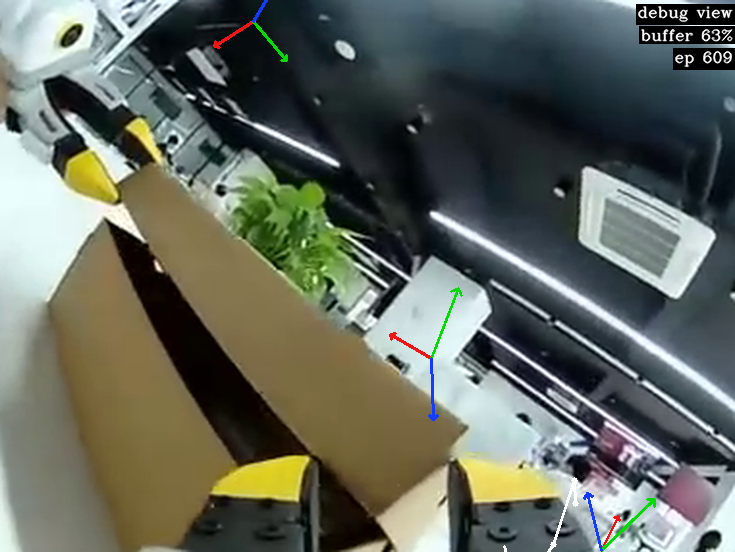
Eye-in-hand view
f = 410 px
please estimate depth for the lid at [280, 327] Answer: Around 0.5 ft
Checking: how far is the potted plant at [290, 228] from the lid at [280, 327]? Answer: Around 2.4 ft
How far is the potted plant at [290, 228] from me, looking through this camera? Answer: Around 2.8 ft
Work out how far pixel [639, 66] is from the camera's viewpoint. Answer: Around 5.2 ft
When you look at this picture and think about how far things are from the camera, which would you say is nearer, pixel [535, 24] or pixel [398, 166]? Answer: Pixel [535, 24]
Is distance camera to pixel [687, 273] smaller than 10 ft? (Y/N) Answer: Y
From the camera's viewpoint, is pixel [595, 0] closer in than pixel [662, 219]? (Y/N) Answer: Y
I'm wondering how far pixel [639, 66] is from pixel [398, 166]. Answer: Around 10.1 ft
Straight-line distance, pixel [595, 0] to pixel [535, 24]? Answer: Around 1.4 ft
